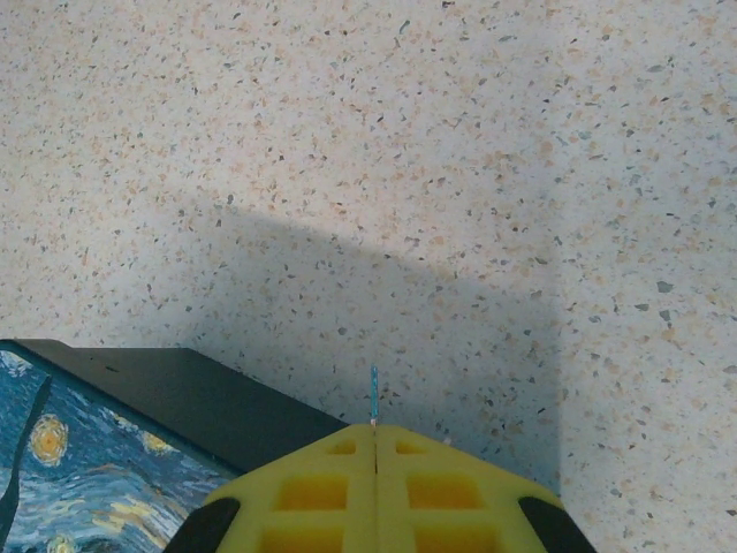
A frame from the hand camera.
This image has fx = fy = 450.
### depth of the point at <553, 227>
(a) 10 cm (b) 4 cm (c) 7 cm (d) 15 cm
d

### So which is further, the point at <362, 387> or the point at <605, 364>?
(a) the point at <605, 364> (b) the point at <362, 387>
b

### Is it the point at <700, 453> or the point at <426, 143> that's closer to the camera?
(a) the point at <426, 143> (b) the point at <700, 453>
b

